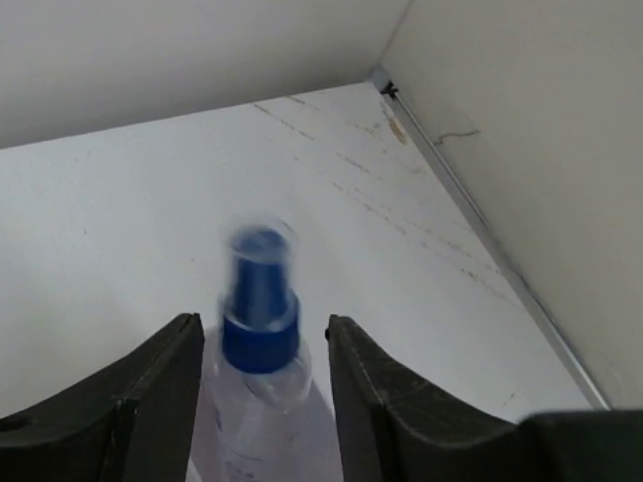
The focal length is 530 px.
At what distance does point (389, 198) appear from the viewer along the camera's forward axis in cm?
43.6

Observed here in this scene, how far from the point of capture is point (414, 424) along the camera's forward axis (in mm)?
71

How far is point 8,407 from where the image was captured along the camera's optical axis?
10.17 inches

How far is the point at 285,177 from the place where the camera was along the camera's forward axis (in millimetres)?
405

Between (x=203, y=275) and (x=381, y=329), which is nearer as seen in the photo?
(x=203, y=275)

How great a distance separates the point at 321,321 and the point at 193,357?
0.231 m

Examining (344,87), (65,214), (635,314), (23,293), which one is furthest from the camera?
(344,87)

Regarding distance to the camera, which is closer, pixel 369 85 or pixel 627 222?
pixel 627 222

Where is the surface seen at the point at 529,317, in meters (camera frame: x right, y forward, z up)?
(0.166, 0.429, -0.062)

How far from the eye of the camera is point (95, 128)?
401mm

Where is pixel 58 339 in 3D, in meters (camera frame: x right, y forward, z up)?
(-0.149, 0.285, -0.055)

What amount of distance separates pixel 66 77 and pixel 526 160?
35.2cm

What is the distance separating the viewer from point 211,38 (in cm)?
39.4

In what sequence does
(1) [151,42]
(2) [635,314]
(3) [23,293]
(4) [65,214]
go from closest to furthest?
(3) [23,293] → (4) [65,214] → (1) [151,42] → (2) [635,314]

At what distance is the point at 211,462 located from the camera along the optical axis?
0.281 meters

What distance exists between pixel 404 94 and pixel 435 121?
0.046m

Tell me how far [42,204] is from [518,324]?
1.171ft

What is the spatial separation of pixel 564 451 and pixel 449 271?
39.7 cm

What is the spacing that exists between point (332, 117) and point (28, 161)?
0.242m

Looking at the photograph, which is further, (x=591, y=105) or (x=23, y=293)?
(x=591, y=105)

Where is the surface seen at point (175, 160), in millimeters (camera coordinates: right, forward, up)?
(-105, 375, 58)

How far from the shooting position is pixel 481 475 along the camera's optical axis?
0.042m

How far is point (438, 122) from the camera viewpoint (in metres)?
0.505
